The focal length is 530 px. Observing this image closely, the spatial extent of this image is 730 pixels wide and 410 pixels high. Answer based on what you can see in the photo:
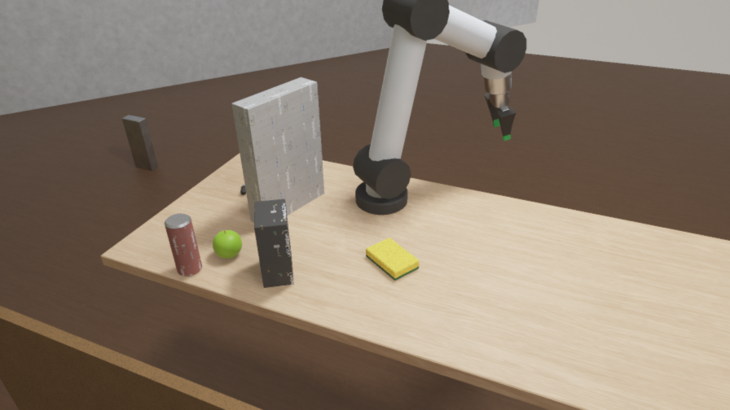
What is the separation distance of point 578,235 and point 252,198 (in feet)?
2.529

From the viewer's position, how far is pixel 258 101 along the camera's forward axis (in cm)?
114.4

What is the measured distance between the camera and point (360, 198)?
132.4 cm

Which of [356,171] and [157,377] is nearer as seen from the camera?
[157,377]

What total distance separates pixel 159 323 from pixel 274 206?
1397 mm

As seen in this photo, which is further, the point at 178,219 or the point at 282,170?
the point at 282,170

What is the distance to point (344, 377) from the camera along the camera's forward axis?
195.4 cm

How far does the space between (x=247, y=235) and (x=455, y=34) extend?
668mm

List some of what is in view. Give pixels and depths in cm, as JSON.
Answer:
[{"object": "can", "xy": [183, 244], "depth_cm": 108.3}, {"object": "sponge", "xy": [392, 259], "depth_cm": 113.4}, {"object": "box", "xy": [273, 242], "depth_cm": 103.9}]

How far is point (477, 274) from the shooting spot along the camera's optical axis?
1.123 m

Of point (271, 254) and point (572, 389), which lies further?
point (271, 254)

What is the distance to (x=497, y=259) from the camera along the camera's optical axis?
1.166 metres

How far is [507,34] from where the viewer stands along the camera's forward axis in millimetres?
1235

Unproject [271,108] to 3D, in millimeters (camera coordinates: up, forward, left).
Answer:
(212, 1159, 205)

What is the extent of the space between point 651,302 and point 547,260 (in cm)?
21.4

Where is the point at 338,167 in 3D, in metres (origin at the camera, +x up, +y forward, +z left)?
(0.107, 1.527, 0.077)

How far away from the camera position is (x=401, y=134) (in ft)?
4.099

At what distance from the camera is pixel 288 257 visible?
1.065m
